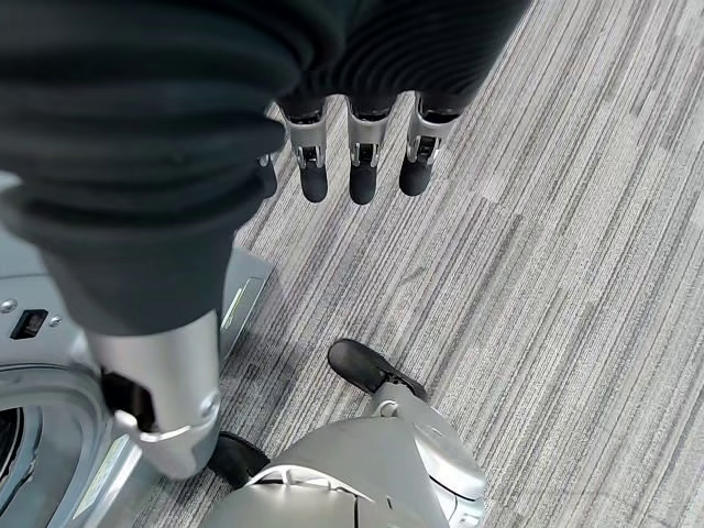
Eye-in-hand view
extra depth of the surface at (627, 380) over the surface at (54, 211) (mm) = 569
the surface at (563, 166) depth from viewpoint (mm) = 638
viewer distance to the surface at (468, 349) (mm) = 624
